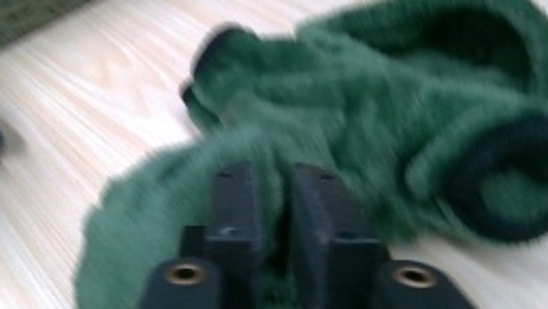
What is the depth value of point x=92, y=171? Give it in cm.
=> ~22.8 cm.
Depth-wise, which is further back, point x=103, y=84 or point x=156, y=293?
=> Point x=103, y=84.
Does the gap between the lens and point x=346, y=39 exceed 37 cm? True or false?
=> False.
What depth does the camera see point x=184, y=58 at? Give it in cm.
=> ~28.7 cm.
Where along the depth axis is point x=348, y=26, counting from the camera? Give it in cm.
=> ~25.9 cm.
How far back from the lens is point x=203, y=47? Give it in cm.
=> ~23.1 cm.
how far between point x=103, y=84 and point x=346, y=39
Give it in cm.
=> ~14.4 cm.
